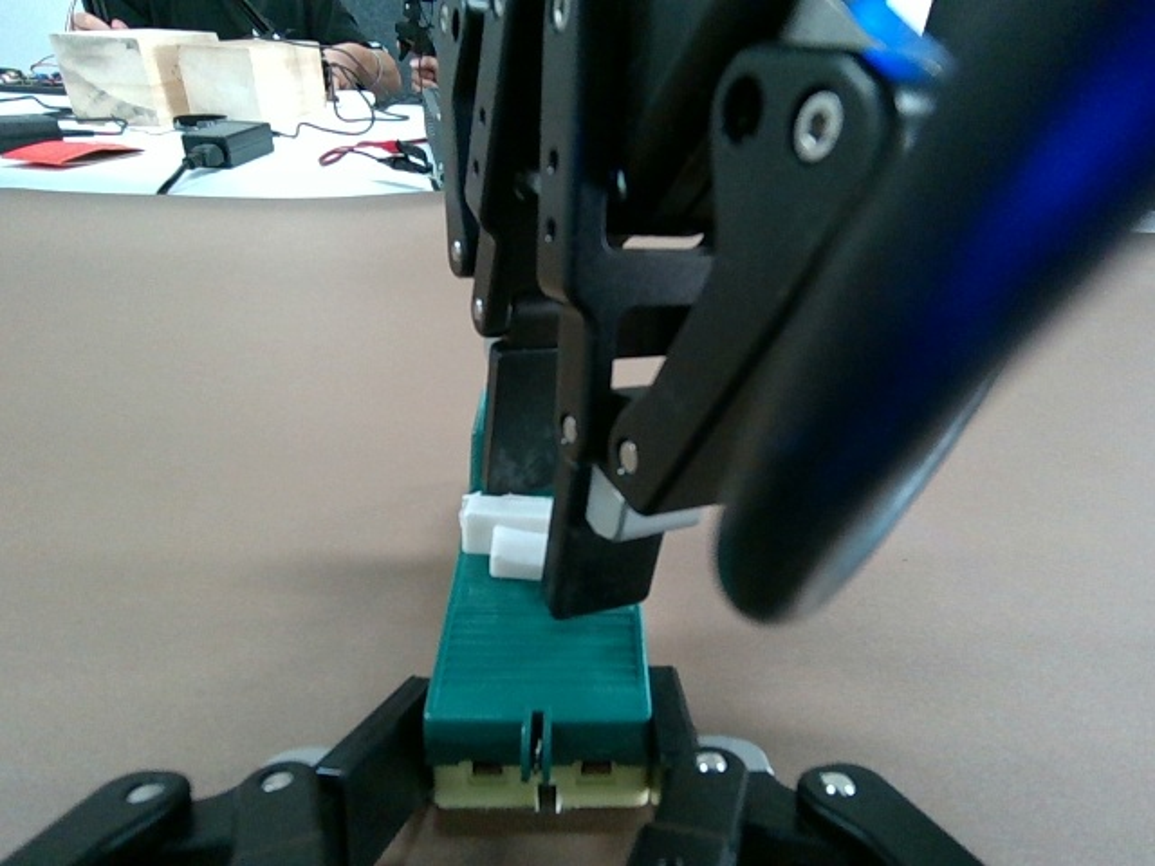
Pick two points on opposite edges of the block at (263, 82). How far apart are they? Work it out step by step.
Actual size ≈ 18.6 cm
Edge pixels: (184, 82), (323, 82)
Size in the image = 323 - 184 = 139 px
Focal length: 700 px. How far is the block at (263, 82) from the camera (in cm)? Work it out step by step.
Distance = focal length * actual size / size in the image = 700 * 18.6 / 139 = 93.7 cm
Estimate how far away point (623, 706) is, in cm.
12.7
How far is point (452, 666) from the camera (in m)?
0.133
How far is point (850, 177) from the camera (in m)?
0.066
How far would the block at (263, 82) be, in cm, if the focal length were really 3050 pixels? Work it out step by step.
Distance = focal length * actual size / size in the image = 3050 * 18.6 / 139 = 408.1 cm
